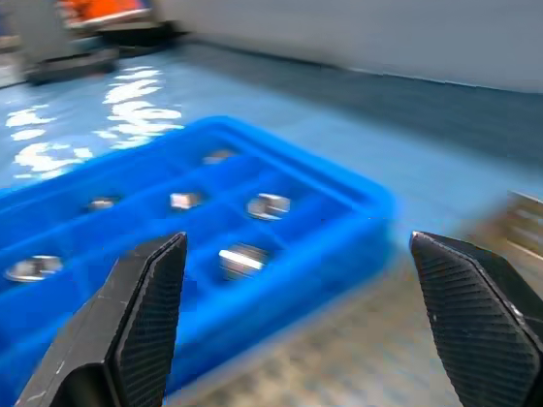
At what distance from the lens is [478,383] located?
0.245ft

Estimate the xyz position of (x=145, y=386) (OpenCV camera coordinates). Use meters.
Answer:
(-0.023, 0.033, 0.068)

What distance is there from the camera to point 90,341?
0.059 meters

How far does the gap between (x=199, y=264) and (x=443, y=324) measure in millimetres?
169

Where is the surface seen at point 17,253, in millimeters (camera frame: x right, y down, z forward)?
(-180, 36, 261)

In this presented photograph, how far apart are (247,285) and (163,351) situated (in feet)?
0.360

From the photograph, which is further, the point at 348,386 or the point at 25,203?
the point at 25,203

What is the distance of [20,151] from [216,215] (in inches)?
15.52

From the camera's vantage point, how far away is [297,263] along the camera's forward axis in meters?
0.200

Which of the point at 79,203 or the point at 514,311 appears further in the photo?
the point at 79,203

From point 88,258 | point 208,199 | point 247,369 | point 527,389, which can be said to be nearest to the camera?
point 527,389

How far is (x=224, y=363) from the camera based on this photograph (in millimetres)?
192

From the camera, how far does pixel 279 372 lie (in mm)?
202

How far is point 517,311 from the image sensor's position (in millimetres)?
67

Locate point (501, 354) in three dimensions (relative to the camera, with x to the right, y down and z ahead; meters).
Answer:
(0.040, 0.027, 0.068)

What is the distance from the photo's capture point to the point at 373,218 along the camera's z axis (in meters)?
0.226

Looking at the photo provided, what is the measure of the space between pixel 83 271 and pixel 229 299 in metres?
0.119

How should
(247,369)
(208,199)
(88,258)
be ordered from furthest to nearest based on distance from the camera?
(208,199), (88,258), (247,369)

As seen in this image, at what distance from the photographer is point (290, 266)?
19.8cm

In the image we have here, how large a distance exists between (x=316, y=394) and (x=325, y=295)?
0.178 feet

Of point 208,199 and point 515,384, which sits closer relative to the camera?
point 515,384

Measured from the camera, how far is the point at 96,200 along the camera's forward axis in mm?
322
